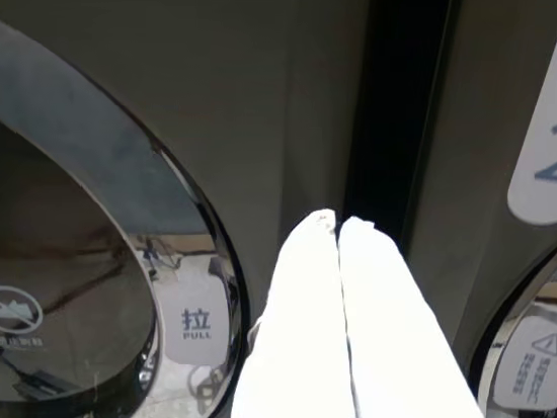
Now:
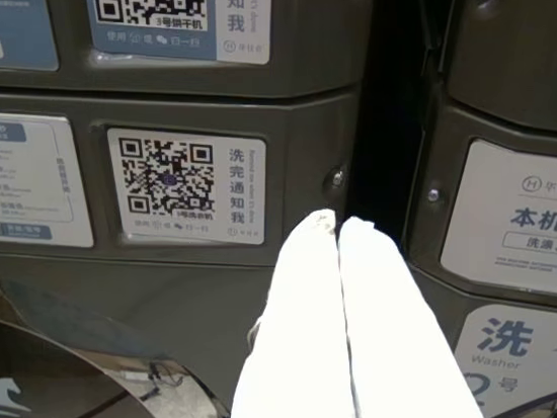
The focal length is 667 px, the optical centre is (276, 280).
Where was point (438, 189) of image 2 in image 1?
out of view
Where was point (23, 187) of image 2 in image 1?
out of view
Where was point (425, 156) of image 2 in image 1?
out of view
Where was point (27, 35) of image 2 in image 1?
out of view
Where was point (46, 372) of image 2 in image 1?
out of view
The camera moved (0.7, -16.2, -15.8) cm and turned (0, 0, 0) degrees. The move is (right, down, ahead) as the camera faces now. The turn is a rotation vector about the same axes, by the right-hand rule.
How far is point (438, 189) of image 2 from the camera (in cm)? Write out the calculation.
In image 1: out of view, so can't triangulate
Depth ≈ 43.9 cm
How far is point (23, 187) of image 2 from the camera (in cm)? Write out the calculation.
In image 1: out of view, so can't triangulate
Depth ≈ 43.9 cm
